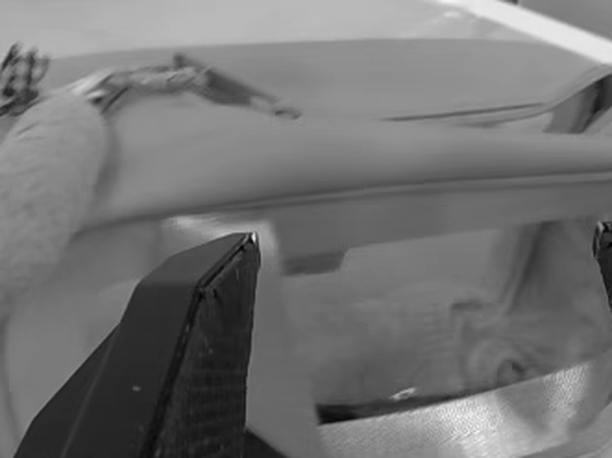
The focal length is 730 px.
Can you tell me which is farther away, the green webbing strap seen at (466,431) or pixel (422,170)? The green webbing strap seen at (466,431).
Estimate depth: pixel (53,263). 14.2 centimeters.
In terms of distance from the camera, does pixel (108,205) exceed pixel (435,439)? Nope.
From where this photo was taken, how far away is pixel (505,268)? 28.6 centimeters.
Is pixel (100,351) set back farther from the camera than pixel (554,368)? Nope.
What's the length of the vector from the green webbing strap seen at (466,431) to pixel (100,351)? 18.8 centimeters.
